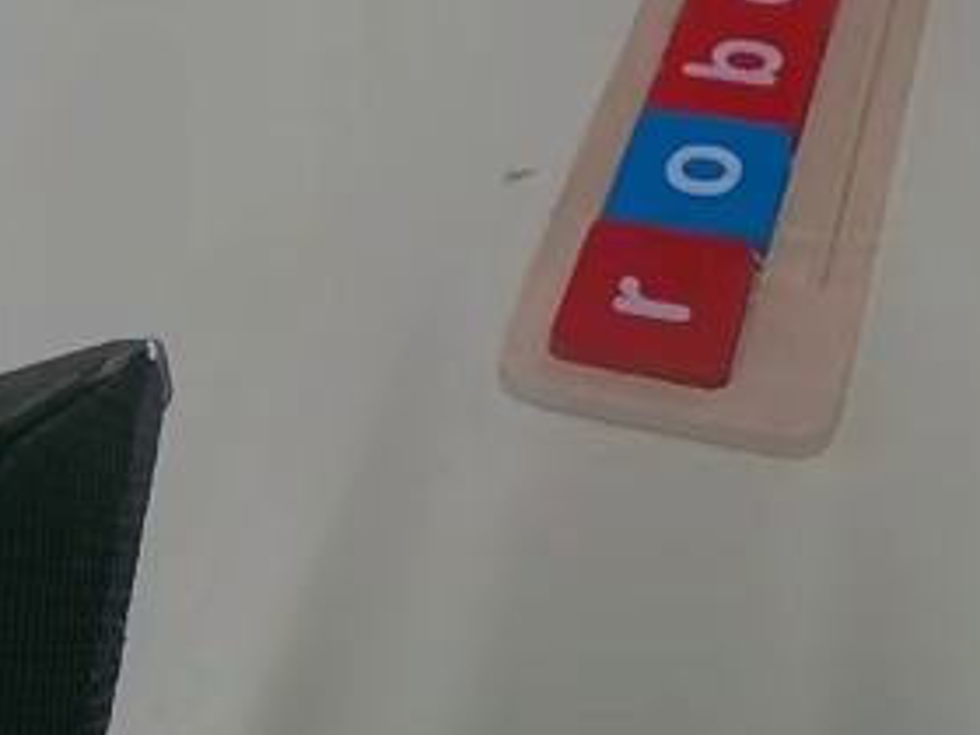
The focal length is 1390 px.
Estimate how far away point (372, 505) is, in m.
0.227
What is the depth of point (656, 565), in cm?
21.4
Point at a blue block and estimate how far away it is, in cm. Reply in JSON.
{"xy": [705, 176], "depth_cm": 25.7}
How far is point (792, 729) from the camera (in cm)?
19.5
